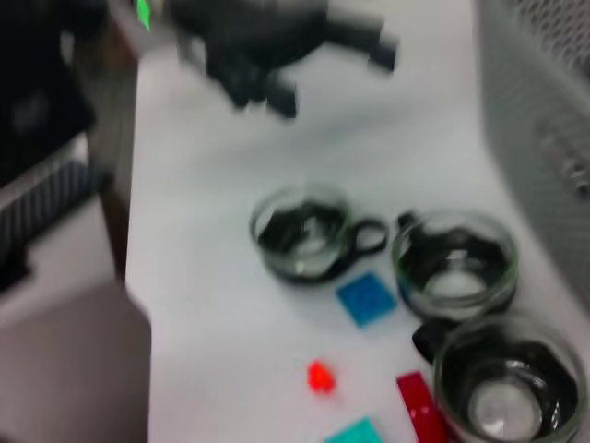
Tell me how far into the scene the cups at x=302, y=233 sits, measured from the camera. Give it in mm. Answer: The cups at x=302, y=233 lies at roughly 459 millimetres from the camera.
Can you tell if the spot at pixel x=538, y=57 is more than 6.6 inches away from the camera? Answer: Yes.
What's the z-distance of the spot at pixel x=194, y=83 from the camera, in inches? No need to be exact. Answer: The camera is separated from the spot at pixel x=194, y=83 by 28 inches.
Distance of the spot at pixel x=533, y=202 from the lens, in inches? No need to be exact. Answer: The depth of the spot at pixel x=533, y=202 is 15 inches.
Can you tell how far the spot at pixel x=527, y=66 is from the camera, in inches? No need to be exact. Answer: From the lens, the spot at pixel x=527, y=66 is about 13 inches away.
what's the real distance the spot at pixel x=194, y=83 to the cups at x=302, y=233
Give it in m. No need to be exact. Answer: The 3D distance between the spot at pixel x=194, y=83 and the cups at x=302, y=233 comes to 0.35 metres.
